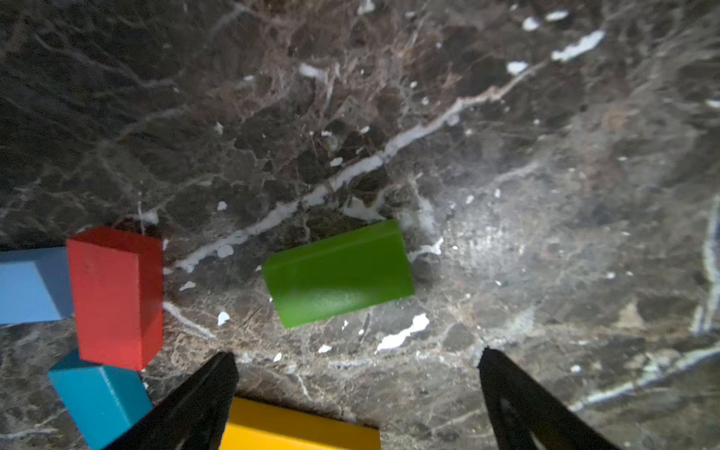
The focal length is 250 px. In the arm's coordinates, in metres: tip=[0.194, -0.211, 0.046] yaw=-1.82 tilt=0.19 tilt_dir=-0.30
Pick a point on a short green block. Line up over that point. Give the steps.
Short green block: at (338, 272)
Going straight down, the gripper lands at: (353, 306)
Gap right in the image ≈ -0.006 m
Gap up in the image ≈ 0.027 m
Image right, in the arm's axes = (cos(yaw), sin(yaw)) = (cos(-1.82), sin(-1.82)) = (-0.247, -0.969)
Image up, in the arm's axes = (-sin(yaw), cos(yaw)) = (0.969, -0.247)
Move = gap right · image right + gap up · image up = -0.006 · (-0.247, -0.969) + 0.027 · (0.969, -0.247) = (0.028, -0.001) m
Target = tip + move = (0.194, -0.211) + (0.028, -0.001) = (0.222, -0.212) m
Distance to move = √(0.028² + (-0.001)²) = 0.028 m
Lined up to begin with (within 0.02 m)? 0.028 ≥ 0.02, so no
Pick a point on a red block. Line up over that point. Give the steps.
Red block: at (116, 296)
Going straight down, the gripper lands at: (353, 306)
Gap right in the image ≈ -0.104 m
Gap up in the image ≈ 0.014 m
Image right, in the arm's axes = (cos(yaw), sin(yaw)) = (cos(-1.82), sin(-1.82)) = (-0.247, -0.969)
Image up, in the arm's axes = (-sin(yaw), cos(yaw)) = (0.969, -0.247)
Move = gap right · image right + gap up · image up = -0.104 · (-0.247, -0.969) + 0.014 · (0.969, -0.247) = (0.039, 0.097) m
Target = tip + move = (0.194, -0.211) + (0.039, 0.097) = (0.233, -0.114) m
Distance to move = √(0.039² + 0.097²) = 0.105 m
Lined up to begin with (within 0.02 m)? 0.105 ≥ 0.02, so no
